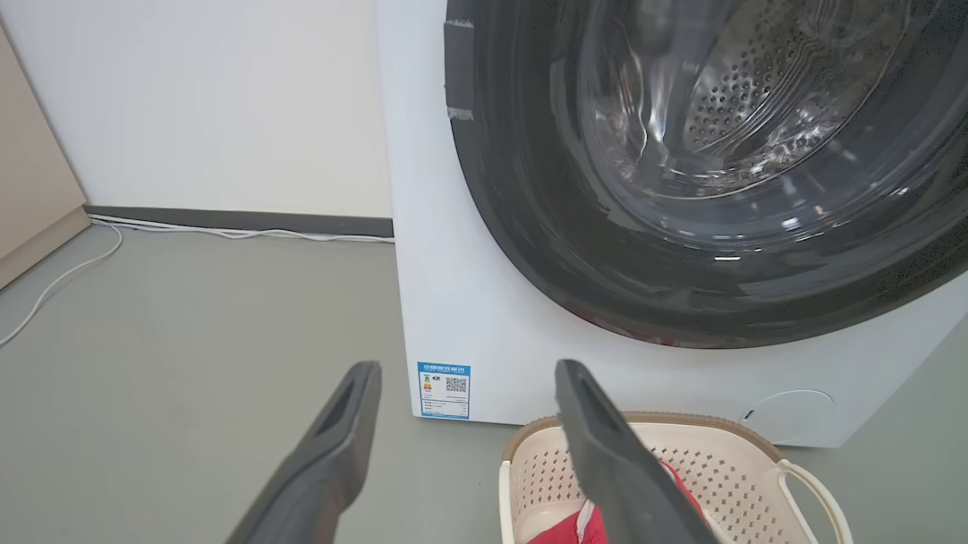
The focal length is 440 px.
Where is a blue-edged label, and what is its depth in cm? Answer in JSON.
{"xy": [445, 378], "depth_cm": 58.2}
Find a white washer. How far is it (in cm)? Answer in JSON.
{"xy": [803, 387], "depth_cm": 52.5}
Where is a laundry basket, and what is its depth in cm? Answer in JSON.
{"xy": [732, 468], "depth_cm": 49.4}
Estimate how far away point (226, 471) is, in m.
0.588
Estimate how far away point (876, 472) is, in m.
0.584
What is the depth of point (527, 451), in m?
0.476
